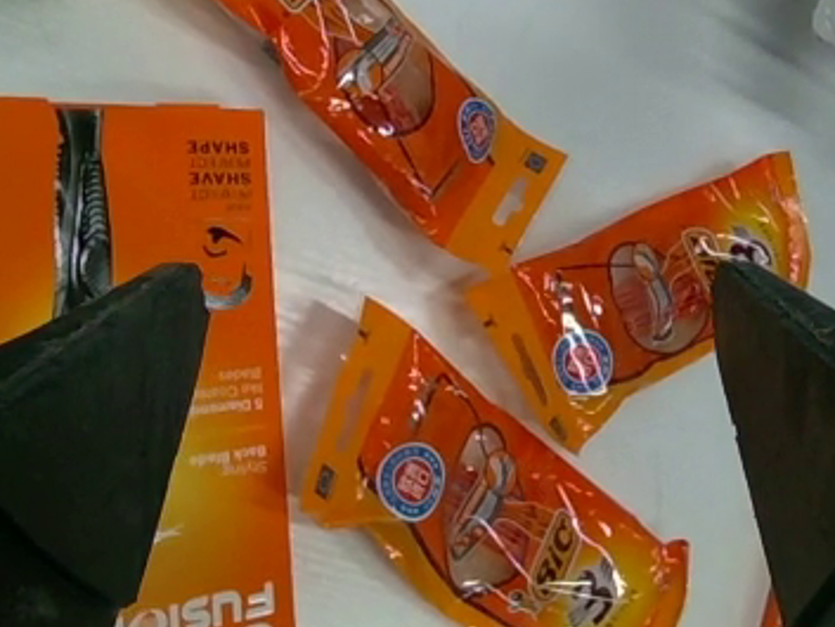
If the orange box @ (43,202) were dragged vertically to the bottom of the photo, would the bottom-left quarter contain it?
Yes
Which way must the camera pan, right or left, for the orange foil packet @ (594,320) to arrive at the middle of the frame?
Right
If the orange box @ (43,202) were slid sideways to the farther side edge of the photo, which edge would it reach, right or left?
Right
